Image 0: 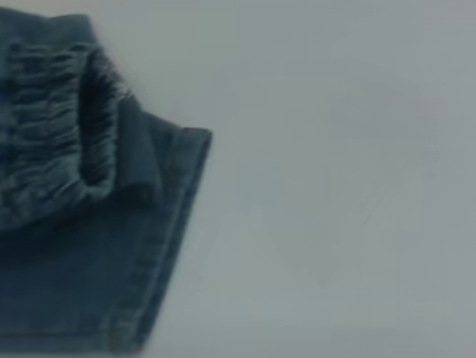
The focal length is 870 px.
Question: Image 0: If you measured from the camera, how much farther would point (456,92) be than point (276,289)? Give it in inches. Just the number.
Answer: 4

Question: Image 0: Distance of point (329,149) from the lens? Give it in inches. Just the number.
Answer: 24

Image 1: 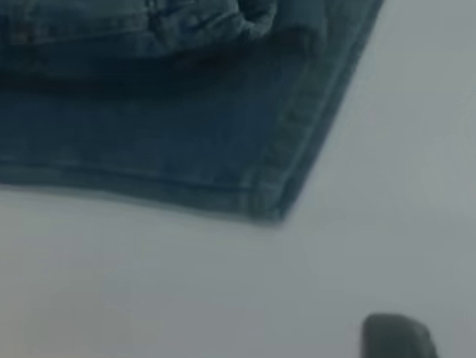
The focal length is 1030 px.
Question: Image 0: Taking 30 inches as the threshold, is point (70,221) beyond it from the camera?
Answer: no

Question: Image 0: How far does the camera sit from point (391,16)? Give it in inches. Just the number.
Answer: 28

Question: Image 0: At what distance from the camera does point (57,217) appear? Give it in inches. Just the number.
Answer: 20

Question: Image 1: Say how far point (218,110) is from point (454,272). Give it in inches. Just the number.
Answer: 6

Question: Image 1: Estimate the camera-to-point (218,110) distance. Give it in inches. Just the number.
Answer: 21

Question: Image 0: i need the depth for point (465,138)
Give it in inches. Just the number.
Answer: 24

